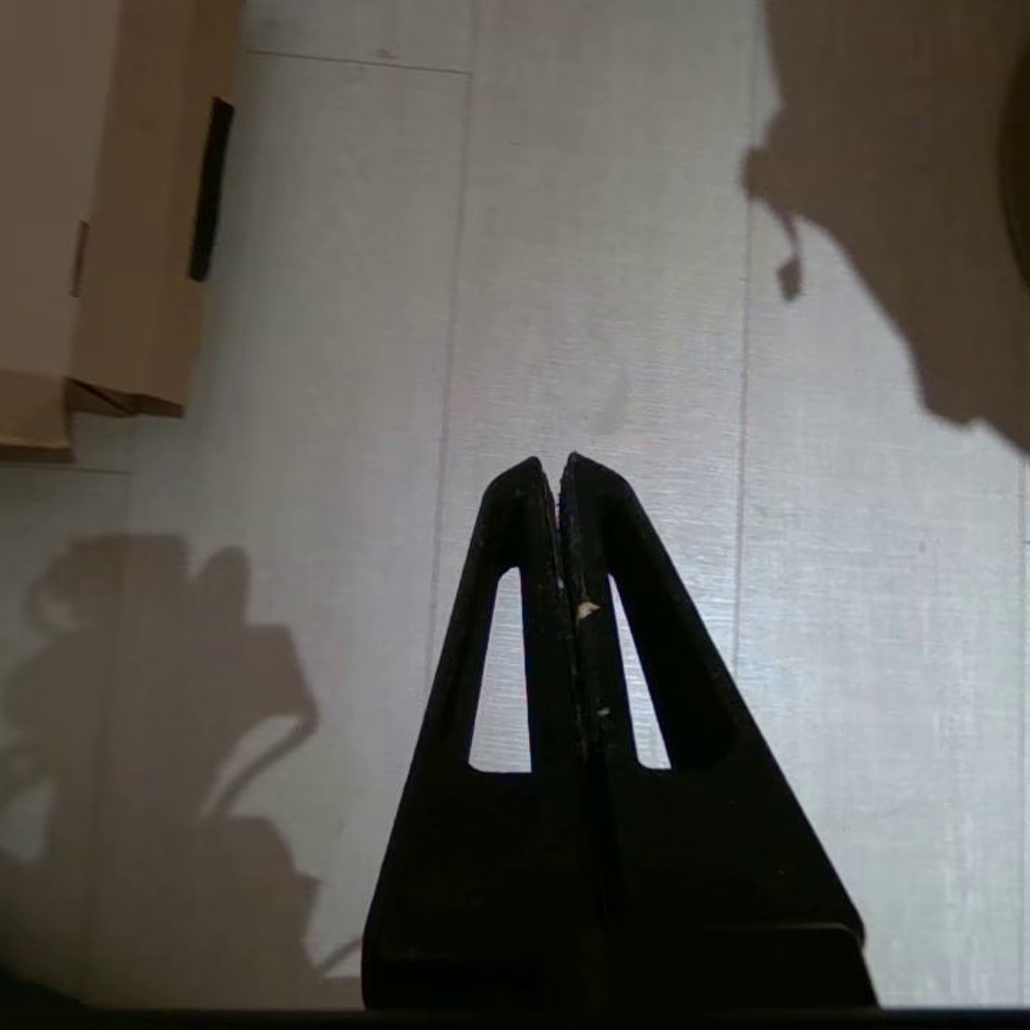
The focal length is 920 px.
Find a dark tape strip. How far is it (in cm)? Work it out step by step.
Pixel: (211, 188)
Edges: (196, 281), (223, 99)
Size in the image = √((223 − 196)² + (281 − 99)²) = 184 px
True size ≈ 11.7 cm
Depth = focal length × true size / size in the image = 920 × 11.7 / 184 = 58.5 cm
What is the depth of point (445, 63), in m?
0.658
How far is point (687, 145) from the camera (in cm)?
66.6
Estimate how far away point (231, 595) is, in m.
0.615
